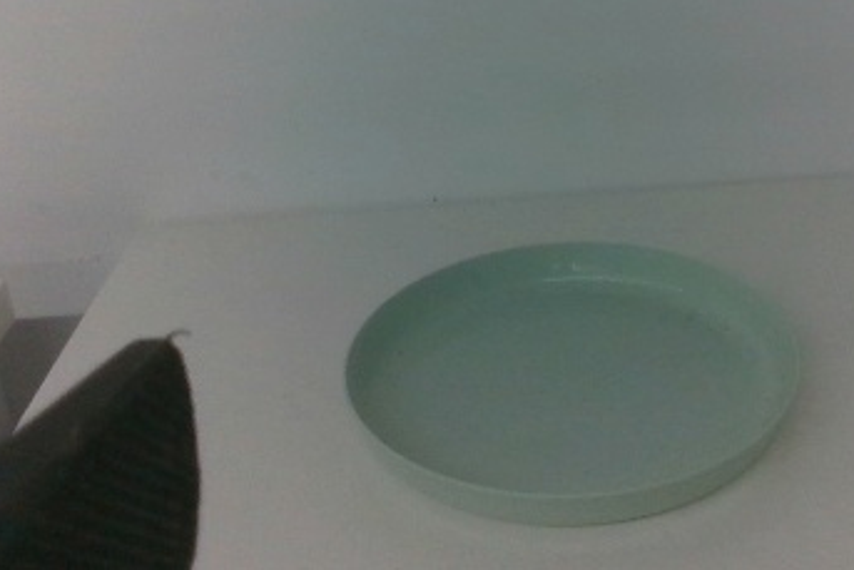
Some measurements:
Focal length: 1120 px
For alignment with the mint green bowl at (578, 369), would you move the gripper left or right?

right

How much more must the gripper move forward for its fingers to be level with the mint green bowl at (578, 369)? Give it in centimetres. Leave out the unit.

30.4

